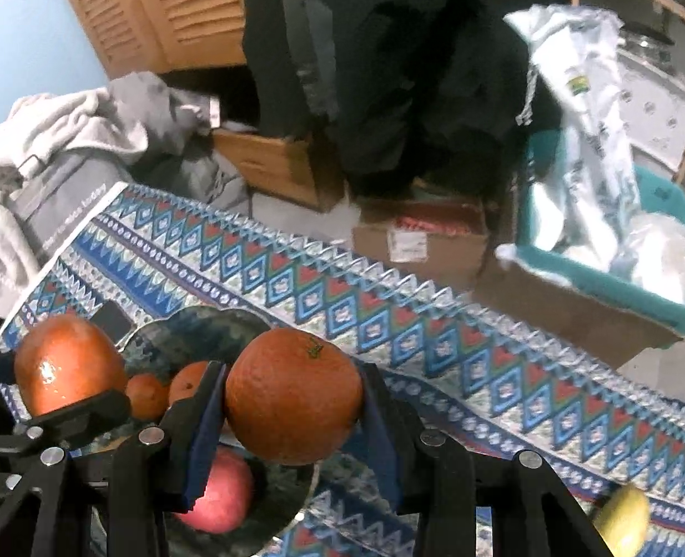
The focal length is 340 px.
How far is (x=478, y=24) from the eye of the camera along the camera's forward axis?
334 mm

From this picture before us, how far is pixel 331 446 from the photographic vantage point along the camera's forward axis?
0.099 meters

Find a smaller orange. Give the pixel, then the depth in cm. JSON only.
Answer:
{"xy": [295, 397], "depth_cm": 9.3}

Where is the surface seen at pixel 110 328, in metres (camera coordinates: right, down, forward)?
(-0.284, 0.062, 0.350)

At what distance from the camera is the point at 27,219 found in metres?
0.378

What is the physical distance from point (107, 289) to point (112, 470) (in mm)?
432

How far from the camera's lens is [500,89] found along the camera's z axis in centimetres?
38.2

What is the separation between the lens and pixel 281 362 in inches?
3.87

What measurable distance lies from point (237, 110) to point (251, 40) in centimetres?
45.9

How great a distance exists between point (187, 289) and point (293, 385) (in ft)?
1.079

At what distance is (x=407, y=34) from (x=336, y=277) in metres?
0.311

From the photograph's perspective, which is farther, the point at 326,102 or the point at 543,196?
the point at 326,102

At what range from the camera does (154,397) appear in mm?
266

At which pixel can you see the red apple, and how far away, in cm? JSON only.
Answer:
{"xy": [220, 494], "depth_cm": 19.4}

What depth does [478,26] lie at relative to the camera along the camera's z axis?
1.109ft

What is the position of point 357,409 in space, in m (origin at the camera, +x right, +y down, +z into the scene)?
(0.006, 0.041, 0.104)

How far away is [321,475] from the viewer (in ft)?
0.764

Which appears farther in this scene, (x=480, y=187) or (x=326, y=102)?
(x=480, y=187)

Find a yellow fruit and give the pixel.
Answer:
[623, 525]
